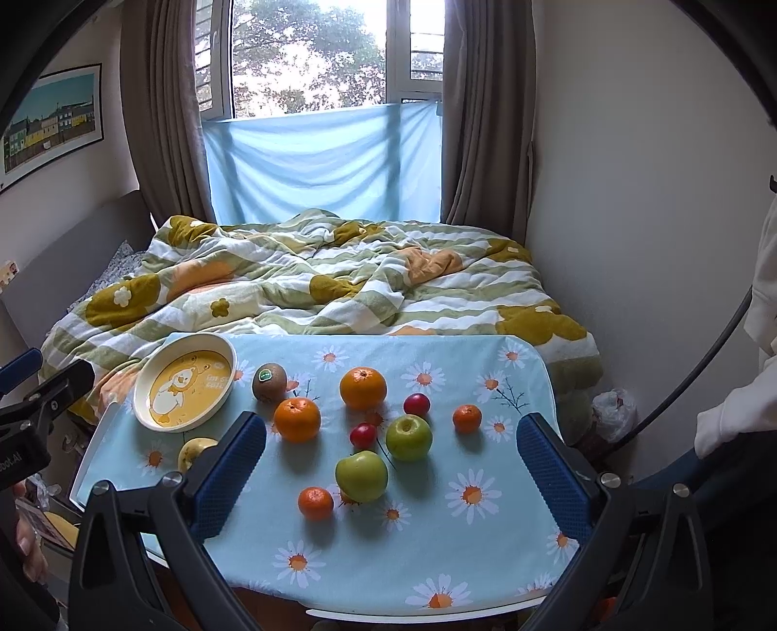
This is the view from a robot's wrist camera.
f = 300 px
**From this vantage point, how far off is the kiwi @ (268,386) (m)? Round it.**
Approximately 0.37 m.

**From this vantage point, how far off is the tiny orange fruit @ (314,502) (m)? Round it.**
Approximately 0.26 m.

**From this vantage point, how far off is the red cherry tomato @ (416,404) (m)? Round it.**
Approximately 0.36 m.

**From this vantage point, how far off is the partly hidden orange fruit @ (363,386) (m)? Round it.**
Approximately 0.35 m.

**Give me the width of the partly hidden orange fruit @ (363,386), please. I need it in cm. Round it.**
About 6 cm across.

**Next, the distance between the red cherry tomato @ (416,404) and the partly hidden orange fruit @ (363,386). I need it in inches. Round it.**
I'd say 3 in.

